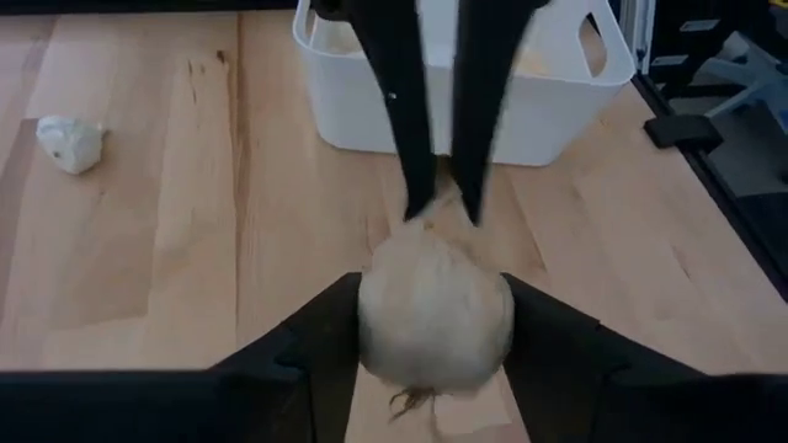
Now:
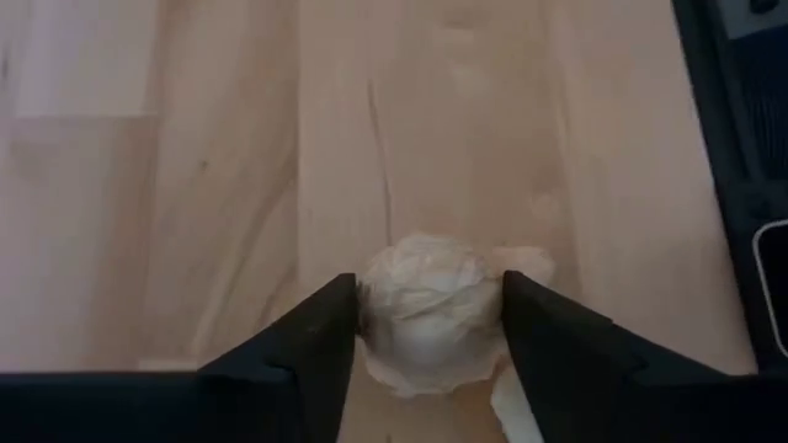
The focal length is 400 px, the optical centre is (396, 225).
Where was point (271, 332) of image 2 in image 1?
on the gripper
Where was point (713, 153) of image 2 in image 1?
out of view
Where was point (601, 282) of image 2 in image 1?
out of view
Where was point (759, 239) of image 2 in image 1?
out of view
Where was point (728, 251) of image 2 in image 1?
out of view
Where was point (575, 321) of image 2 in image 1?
on the gripper
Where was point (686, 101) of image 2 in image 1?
out of view
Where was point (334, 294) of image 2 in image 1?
on the gripper
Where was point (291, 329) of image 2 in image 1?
on the gripper
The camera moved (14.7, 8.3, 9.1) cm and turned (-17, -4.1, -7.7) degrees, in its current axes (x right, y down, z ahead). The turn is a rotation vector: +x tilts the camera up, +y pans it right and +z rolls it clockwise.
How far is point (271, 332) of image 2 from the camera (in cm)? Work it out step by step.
Same point in image 1: it moves with the camera, so can't triangulate
Depth by eye ≈ 7.2 cm
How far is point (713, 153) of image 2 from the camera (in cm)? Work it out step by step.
Same point in image 1: out of view, so can't triangulate
Depth by eye ≈ 13.9 cm
